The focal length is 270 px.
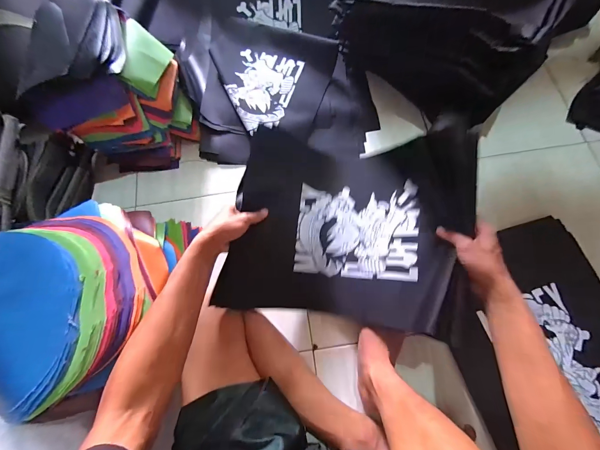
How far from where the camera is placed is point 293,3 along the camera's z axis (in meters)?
0.79

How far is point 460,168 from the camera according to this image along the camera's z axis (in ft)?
1.49

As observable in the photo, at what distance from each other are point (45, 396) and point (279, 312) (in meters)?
0.37

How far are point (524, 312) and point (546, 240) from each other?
371 mm

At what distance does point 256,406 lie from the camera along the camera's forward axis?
0.45m

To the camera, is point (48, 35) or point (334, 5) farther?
point (334, 5)

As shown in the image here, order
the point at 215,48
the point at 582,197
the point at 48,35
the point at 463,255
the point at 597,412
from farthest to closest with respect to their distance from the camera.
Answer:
the point at 215,48
the point at 582,197
the point at 48,35
the point at 597,412
the point at 463,255

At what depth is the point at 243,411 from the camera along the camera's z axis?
17.48 inches

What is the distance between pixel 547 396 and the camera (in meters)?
0.32

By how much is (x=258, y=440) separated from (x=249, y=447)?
1.7 cm

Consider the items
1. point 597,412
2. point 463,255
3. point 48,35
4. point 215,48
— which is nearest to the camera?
point 463,255

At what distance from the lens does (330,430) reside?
0.48 metres

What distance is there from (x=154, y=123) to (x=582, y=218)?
0.99 meters

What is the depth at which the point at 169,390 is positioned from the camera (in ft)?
1.16

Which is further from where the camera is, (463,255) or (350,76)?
(350,76)

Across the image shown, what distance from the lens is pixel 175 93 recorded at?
684 millimetres

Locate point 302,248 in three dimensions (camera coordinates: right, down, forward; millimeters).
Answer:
(5, 51, 592)

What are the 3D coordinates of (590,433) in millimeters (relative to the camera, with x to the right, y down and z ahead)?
(315, 226, 296)

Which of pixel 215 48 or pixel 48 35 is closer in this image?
pixel 48 35

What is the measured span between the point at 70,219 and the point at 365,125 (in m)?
0.68

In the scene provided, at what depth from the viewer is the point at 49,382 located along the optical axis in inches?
14.17

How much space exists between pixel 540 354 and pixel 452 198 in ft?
0.80

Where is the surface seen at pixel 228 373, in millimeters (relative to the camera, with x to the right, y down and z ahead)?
(-123, 254, 469)
